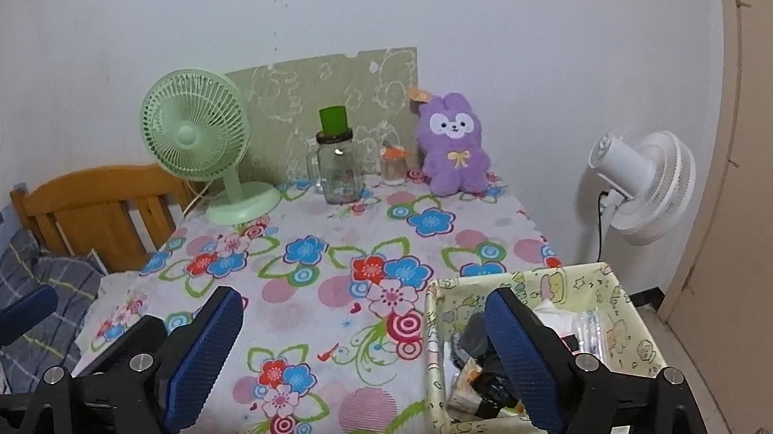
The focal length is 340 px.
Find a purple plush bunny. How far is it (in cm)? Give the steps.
Location: (454, 145)
Opposite edges: (420, 150), (481, 140)
Apparent span = sqrt((481 - 420)^2 + (150 - 140)^2) = 62 px
Physical span ≈ 12.6 cm
Depth = focal length * physical span / apparent span = 340 * 12.6 / 62 = 69.1 cm
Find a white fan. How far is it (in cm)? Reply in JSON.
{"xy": [644, 184], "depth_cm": 57.7}
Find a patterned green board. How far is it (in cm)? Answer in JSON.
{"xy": [333, 95], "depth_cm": 72.3}
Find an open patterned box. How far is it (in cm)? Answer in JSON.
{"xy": [631, 318], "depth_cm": 22.0}
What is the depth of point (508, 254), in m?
0.472
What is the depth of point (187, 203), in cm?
79.9
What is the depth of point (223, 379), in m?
0.330
